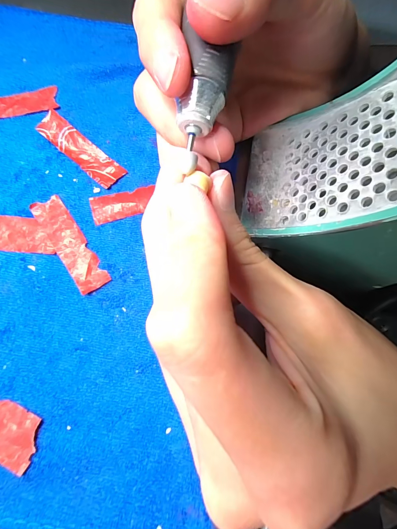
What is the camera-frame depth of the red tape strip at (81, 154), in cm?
17.1
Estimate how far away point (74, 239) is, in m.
0.152
